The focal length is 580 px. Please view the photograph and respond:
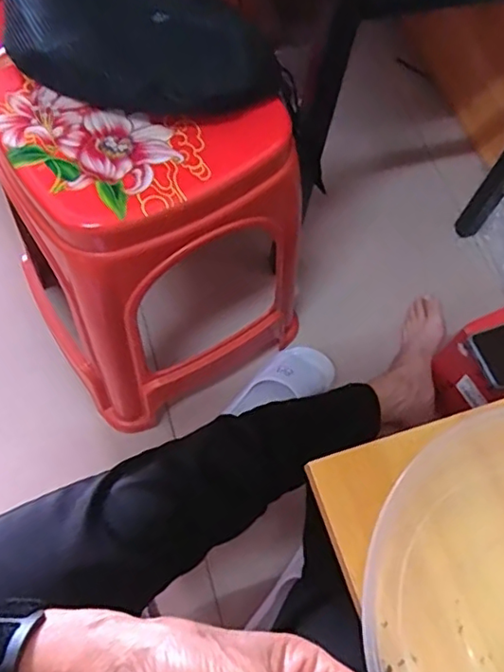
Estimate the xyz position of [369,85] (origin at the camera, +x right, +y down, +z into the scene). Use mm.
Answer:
(269, -571, 1317)

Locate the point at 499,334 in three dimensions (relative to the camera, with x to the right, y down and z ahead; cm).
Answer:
(37.8, -0.3, 88.9)

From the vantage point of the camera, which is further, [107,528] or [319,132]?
[319,132]

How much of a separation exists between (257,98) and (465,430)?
390mm

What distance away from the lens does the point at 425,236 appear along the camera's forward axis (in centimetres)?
111.2

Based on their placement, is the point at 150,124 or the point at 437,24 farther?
the point at 437,24

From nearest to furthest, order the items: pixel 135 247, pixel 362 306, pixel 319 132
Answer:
1. pixel 135 247
2. pixel 319 132
3. pixel 362 306

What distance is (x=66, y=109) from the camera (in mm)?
570

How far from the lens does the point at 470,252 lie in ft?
3.547

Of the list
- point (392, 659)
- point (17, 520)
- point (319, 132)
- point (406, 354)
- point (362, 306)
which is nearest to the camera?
point (392, 659)

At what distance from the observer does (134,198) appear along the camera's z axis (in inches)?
20.67

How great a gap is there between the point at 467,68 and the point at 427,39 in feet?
0.315

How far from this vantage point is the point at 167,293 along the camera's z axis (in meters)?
0.949

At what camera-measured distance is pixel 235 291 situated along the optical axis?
3.222 ft

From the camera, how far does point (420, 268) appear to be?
3.533 feet

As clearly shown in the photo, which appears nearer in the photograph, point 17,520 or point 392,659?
point 392,659

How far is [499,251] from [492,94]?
287mm

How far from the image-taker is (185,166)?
0.541 metres

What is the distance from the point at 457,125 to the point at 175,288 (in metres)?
0.700

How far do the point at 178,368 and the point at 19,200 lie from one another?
31.6 centimetres

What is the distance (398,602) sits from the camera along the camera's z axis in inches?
12.77

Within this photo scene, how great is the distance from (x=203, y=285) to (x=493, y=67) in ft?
2.255

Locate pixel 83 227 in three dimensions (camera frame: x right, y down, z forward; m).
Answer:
(-0.152, -0.098, 0.519)
